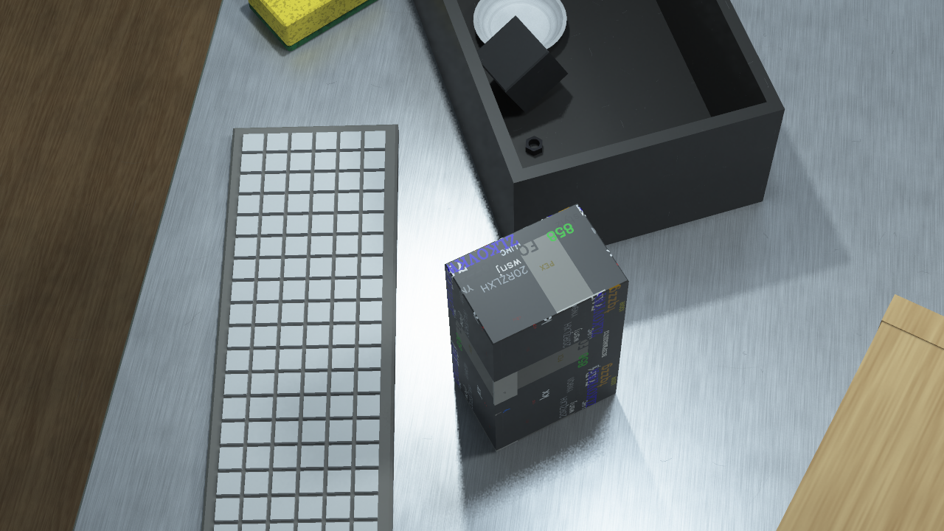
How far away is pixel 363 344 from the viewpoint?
3.818 feet

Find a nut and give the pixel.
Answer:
(536,141)

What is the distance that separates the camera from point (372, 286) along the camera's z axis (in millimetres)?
1188

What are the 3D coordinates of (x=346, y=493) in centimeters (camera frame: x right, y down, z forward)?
(-8.6, 15.7, 110.9)

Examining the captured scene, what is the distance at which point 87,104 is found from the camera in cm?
222.7

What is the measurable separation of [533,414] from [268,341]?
203mm

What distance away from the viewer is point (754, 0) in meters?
1.336

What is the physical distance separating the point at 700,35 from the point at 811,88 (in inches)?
4.39

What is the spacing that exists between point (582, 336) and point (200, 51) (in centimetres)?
134.4

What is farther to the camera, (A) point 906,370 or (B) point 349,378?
(B) point 349,378

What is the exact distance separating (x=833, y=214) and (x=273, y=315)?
1.411 feet

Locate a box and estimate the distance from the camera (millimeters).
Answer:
[536, 325], 1004 millimeters

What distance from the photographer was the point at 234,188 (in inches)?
48.75

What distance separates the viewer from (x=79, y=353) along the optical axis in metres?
2.030

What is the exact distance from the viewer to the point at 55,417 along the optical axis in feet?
6.515

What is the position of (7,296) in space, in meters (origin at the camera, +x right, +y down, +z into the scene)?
(-0.598, 0.040, 2.075)

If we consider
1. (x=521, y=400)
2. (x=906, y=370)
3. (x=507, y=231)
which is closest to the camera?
(x=906, y=370)

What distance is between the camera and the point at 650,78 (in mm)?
1294

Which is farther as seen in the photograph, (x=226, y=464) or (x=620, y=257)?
(x=620, y=257)
